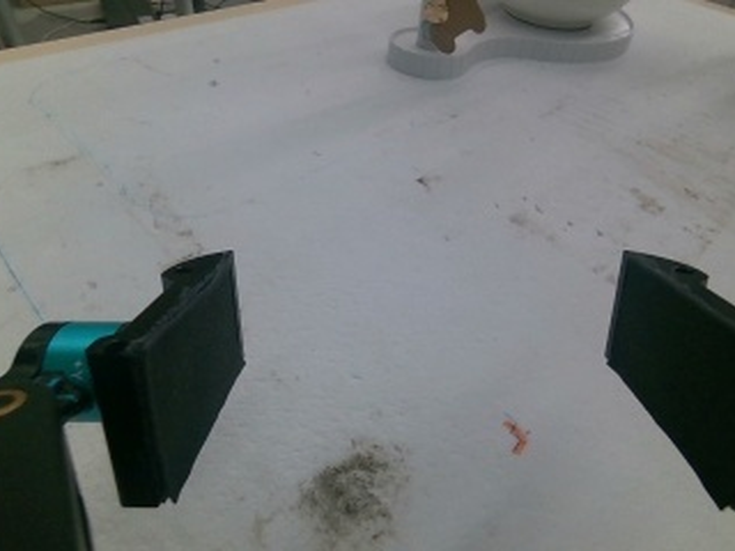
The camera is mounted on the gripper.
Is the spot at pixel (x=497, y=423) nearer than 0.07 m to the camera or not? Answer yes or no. No
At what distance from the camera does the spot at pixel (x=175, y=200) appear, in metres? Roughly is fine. 0.23 m
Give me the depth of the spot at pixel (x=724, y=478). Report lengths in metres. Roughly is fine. 0.07 m
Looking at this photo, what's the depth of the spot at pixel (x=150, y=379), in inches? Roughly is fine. 3 in
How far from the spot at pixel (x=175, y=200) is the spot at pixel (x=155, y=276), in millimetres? 49 mm
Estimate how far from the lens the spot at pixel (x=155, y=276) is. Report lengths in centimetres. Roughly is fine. 19 cm
